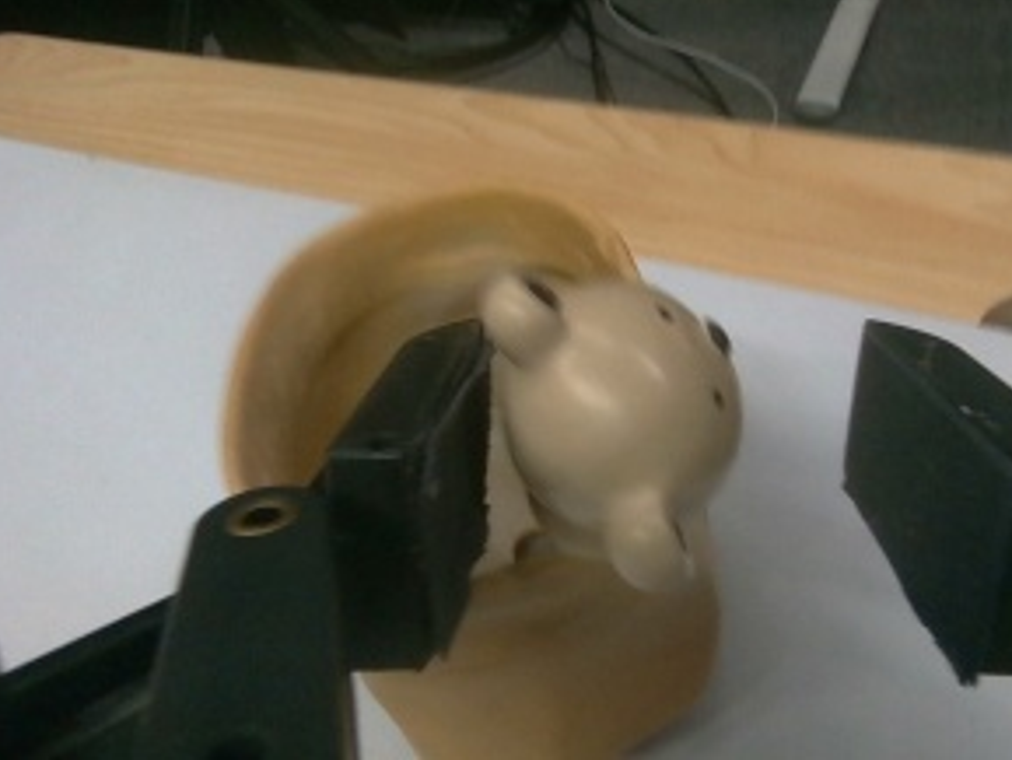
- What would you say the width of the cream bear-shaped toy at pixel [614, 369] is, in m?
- Roughly 0.021 meters.
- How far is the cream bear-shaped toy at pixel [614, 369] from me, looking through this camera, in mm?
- Roughly 70 millimeters.
